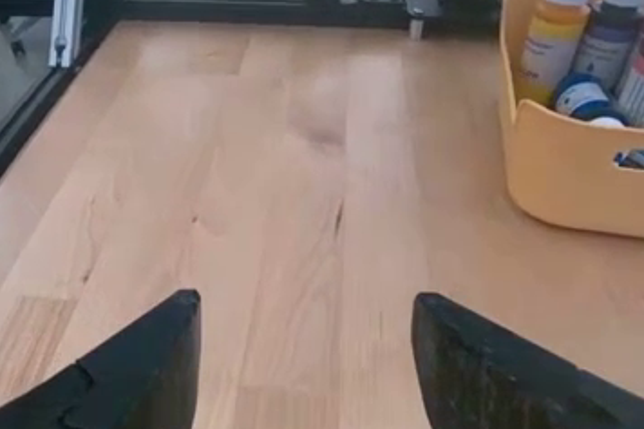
Which way should I jog the tool to line it up with the bottle at (559, 11), left or right? Right
How much farther forward along the tool axis is the bottle at (559, 11) than the fingertips? 12.0 inches
State the up/down offset of the bottle at (559, 11) from the gripper's pointing line in the tool frame. 2.1 inches up
